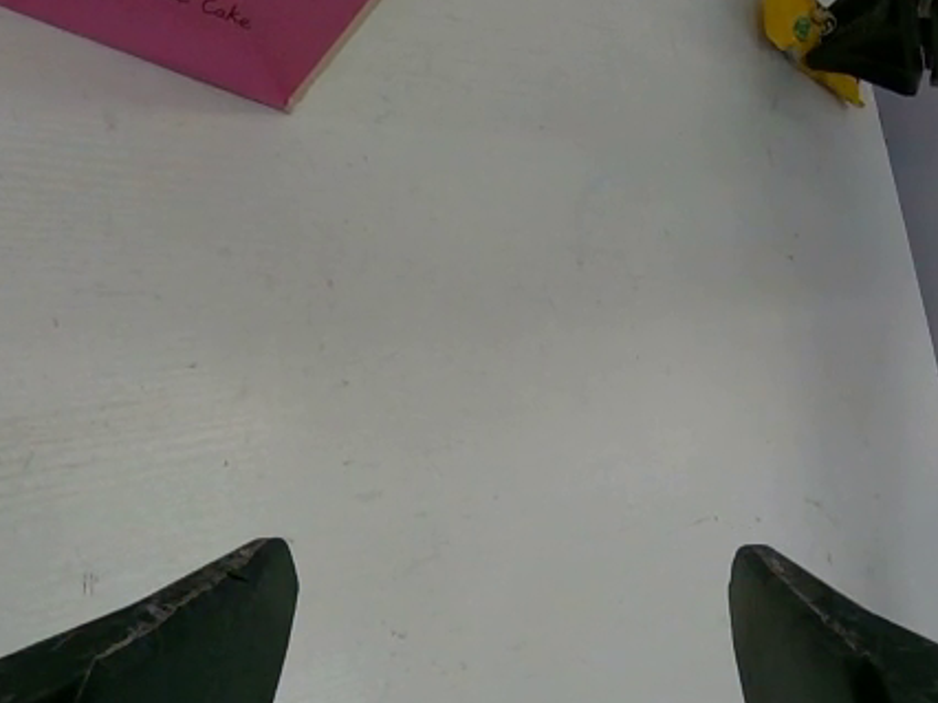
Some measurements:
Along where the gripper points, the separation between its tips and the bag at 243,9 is 20.6cm.
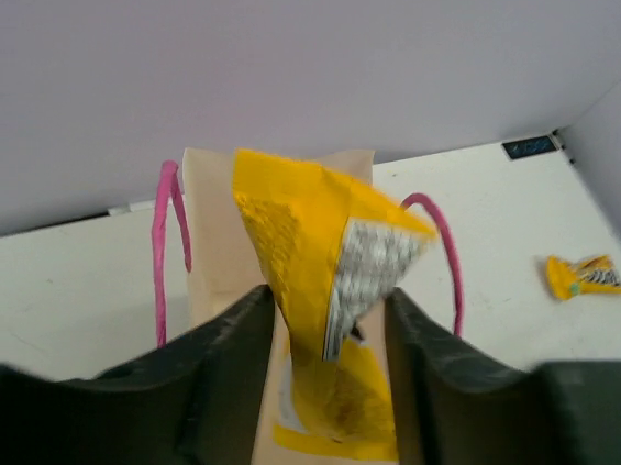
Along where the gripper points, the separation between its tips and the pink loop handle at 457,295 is 21.3cm.
